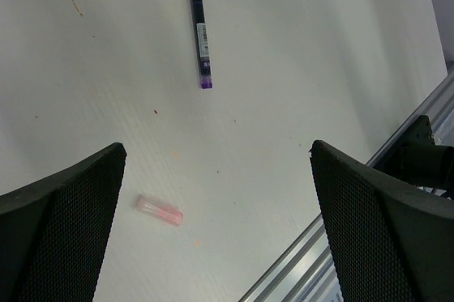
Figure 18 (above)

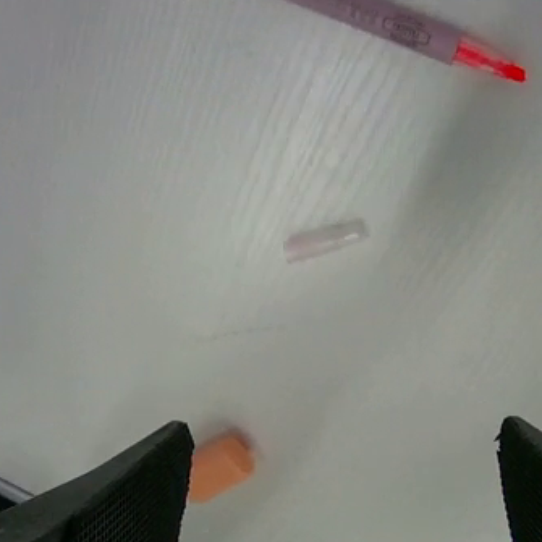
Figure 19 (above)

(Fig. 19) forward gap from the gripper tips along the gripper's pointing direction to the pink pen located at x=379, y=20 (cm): 15
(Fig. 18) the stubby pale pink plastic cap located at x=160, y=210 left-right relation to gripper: left
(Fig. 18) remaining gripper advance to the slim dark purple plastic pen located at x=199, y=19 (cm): 16
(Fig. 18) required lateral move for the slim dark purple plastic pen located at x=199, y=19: left
